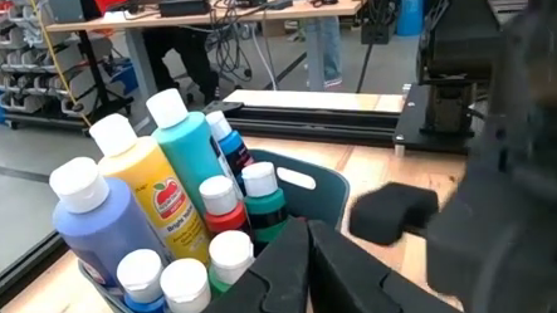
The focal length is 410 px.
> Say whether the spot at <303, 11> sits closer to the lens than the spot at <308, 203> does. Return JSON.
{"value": false}
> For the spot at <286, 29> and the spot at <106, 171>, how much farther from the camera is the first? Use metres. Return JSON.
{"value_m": 3.48}
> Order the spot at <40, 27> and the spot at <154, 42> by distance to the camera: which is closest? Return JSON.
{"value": "spot at <40, 27>"}
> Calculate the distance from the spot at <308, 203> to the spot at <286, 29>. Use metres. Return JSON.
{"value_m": 3.60}
